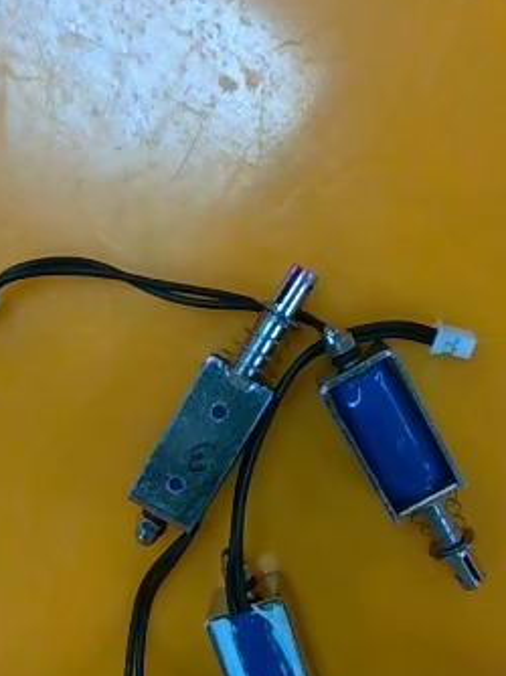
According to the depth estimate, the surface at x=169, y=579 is 15.9 cm from the camera.
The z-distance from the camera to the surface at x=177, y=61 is 15.1 cm.
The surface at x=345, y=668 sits 16.0 cm from the camera.
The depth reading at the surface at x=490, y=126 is 15.2 cm.
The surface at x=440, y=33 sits 15.1 cm from the camera.
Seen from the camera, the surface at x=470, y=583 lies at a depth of 15.1 cm.
